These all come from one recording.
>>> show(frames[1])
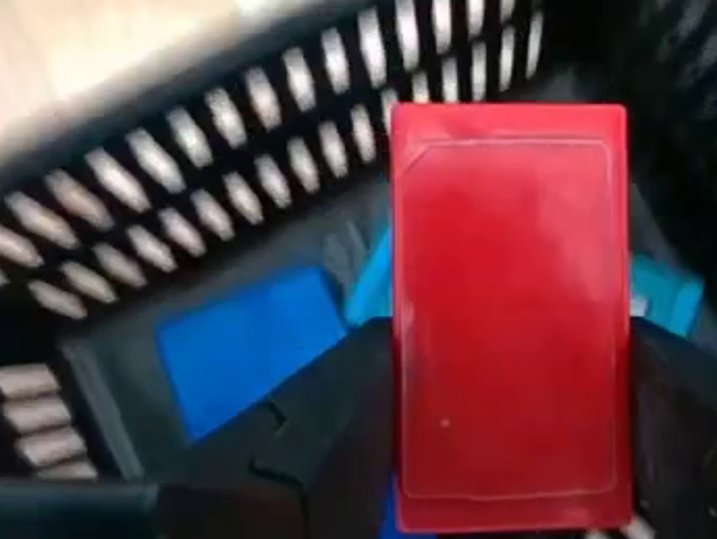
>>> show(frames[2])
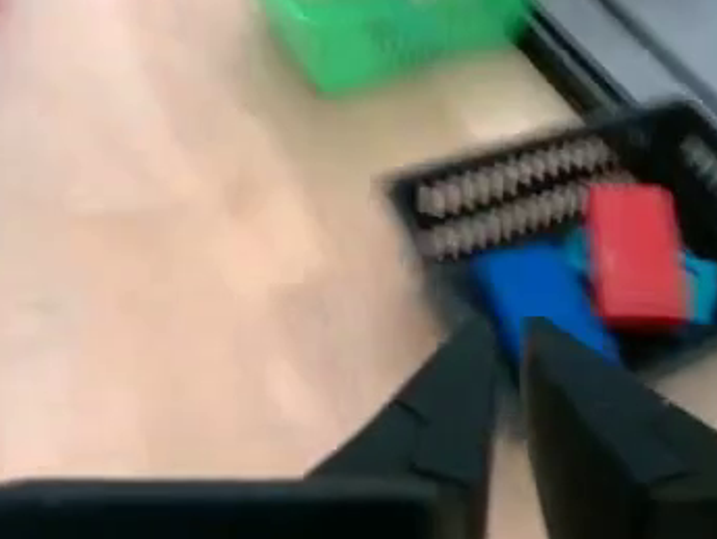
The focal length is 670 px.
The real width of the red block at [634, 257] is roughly 1.5 inches.
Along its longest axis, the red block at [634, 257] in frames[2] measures 2.5 inches.
